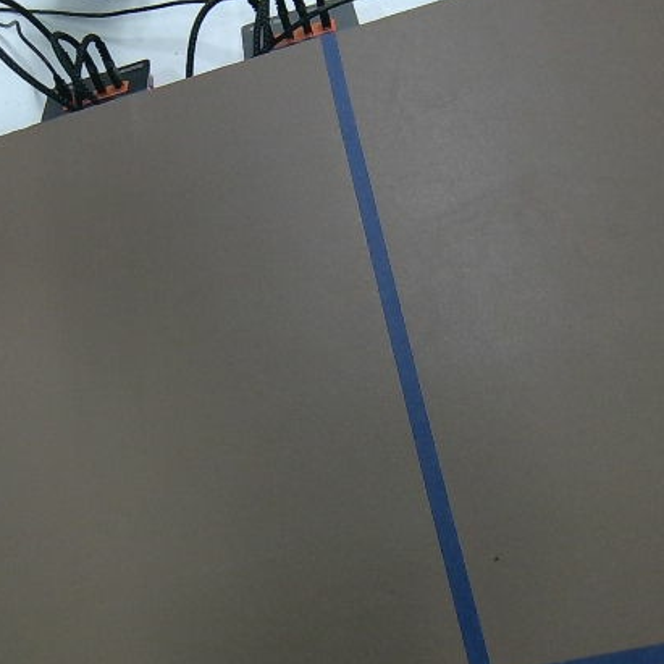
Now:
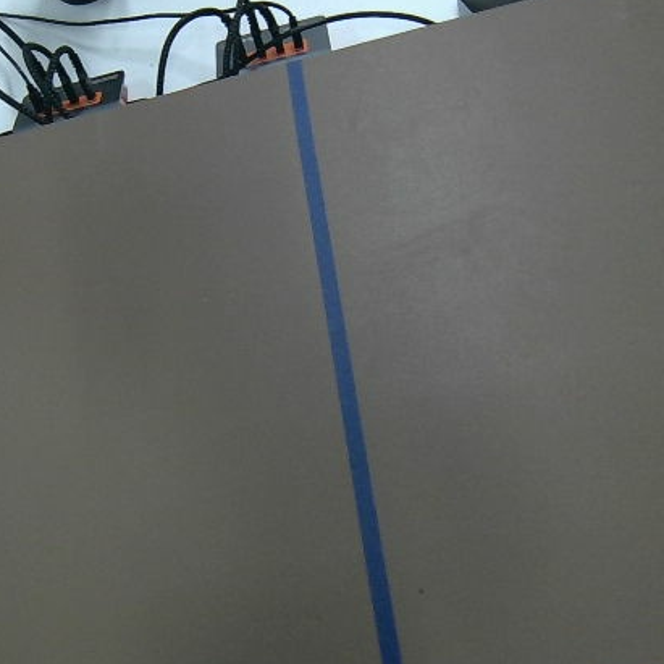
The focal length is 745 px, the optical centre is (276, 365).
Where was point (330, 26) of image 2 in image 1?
[356, 3]
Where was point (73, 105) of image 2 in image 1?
[101, 95]
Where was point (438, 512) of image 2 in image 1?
[506, 478]
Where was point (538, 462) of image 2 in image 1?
[606, 423]
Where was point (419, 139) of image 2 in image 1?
[462, 106]
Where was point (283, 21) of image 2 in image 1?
[310, 1]
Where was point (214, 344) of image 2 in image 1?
[264, 321]
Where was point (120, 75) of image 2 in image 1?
[146, 64]
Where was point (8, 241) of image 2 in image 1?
[48, 228]
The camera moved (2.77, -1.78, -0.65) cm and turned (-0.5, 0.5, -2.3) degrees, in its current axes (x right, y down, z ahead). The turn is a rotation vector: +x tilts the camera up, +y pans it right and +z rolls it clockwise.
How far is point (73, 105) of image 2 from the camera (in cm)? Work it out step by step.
Match in image 1: (101, 95)
Lens distortion: small
Without the rotation = (101, 95) rotated by (0.5, -0.5, 2.3) degrees = (105, 80)
Disparity in x = 105 - 73 = 32 px
Pixels from centre = 105 - 276 = -171 px
Depth = (focal length * move right - pixels from centre * move ahead) / disparity = (745 * 2.77 - (-171) * (-0.65)) / 32 = (2063.65 - 111.15) / 32 = 1952.5 / 32 = 61.0 cm
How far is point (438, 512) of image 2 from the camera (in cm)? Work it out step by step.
Match in image 1: (506, 478)
Lens distortion: small
Without the rotation = (506, 478) rotated by (0.5, -0.5, 2.3) degrees = (494, 480)
Disparity in x = 494 - 438 = 56 px
Pixels from centre = 494 - 276 = 218 px
Depth = (focal length * move right - pixels from centre * move ahead) / disparity = (745 * 2.77 - 218 * (-0.65)) / 56 = (2063.65 - (-141.7)) / 56 = 2205.35 / 56 = 39.4 cm
